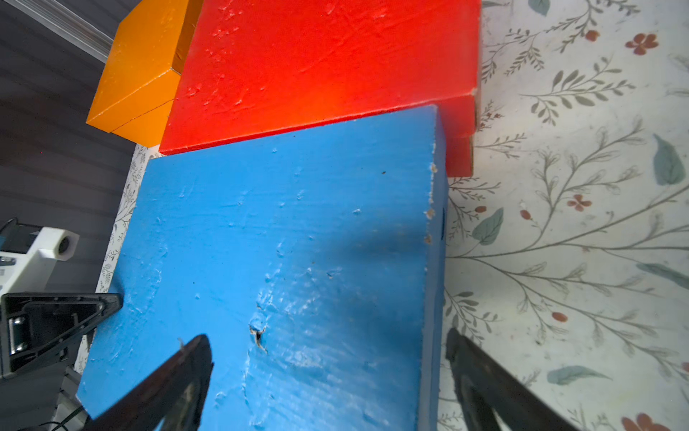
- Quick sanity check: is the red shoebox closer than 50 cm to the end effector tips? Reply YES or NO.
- YES.
